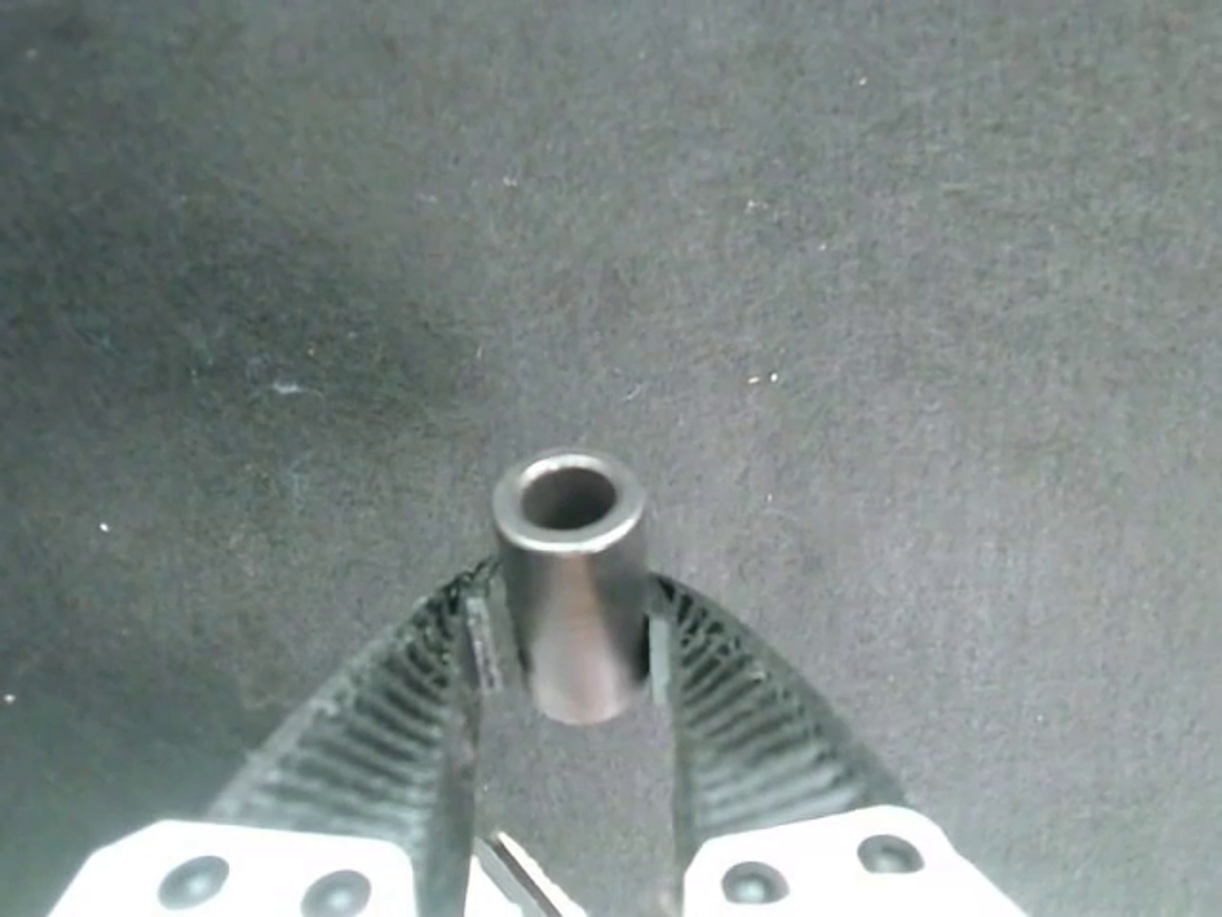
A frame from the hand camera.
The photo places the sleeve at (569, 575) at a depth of 10 cm.
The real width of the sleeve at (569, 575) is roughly 2 cm.
